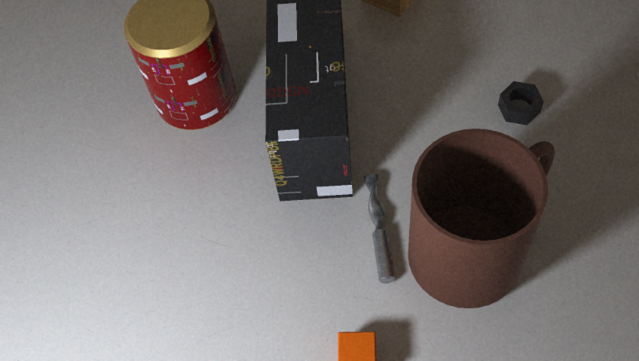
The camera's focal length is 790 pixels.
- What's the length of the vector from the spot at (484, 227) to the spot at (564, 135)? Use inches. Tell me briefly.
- approx 4.6 in
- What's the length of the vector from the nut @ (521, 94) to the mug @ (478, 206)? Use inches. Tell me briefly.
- approx 4.7 in
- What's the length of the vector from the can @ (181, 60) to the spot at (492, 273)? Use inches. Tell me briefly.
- approx 11.3 in
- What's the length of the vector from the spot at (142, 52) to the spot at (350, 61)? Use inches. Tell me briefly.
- approx 8.0 in
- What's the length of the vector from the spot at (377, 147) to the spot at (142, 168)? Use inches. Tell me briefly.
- approx 8.1 in
